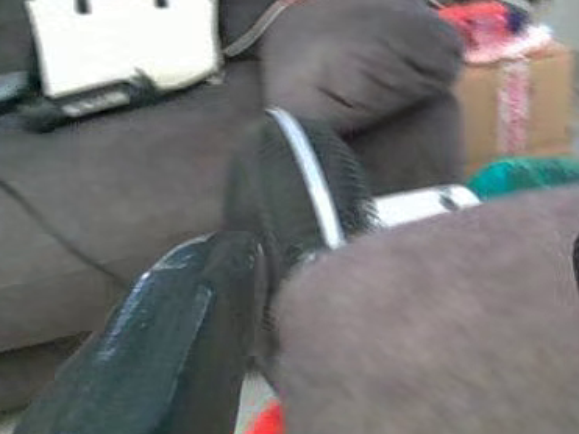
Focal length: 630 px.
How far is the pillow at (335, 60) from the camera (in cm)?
84.6
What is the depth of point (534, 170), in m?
1.03
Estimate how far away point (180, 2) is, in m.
1.04
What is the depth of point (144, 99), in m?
0.96
